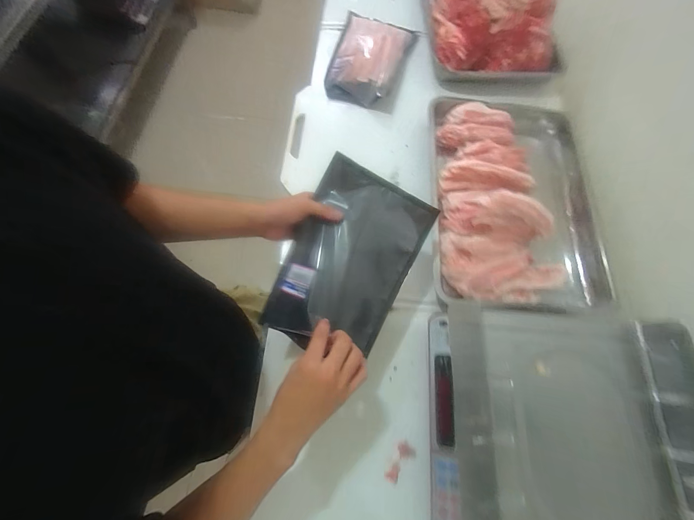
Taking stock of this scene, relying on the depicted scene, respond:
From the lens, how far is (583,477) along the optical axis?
402 millimetres

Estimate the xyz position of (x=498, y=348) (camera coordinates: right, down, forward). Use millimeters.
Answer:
(232, 136, 458)

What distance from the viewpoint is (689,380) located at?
41.4 centimetres

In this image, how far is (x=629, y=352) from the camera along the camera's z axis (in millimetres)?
459

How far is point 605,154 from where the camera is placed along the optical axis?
2.486 ft

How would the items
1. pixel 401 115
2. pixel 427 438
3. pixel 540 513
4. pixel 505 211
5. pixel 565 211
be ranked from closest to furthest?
pixel 540 513 < pixel 427 438 < pixel 505 211 < pixel 565 211 < pixel 401 115

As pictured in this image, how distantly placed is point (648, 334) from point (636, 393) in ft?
0.304

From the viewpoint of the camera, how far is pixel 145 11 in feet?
5.548

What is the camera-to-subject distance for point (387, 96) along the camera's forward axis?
71.3cm

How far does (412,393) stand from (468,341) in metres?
0.139

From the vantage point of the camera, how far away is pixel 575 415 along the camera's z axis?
1.408 feet

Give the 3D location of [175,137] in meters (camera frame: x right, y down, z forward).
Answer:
(-1.207, -0.861, 2.099)

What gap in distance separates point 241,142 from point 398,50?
1.619 m

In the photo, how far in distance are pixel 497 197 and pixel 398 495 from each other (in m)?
0.523

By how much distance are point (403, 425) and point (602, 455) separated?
27.3 centimetres

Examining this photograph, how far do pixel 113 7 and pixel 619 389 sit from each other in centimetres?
250.6

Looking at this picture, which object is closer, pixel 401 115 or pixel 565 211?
pixel 565 211

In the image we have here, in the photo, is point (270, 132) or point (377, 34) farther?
point (270, 132)

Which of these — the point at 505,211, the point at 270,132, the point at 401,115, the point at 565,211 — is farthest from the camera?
the point at 270,132

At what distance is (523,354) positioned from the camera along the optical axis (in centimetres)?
45.7

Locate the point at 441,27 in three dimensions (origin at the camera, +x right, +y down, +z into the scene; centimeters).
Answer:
(24.4, -60.3, 77.4)

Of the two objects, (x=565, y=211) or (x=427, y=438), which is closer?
(x=427, y=438)

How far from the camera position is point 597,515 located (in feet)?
1.274
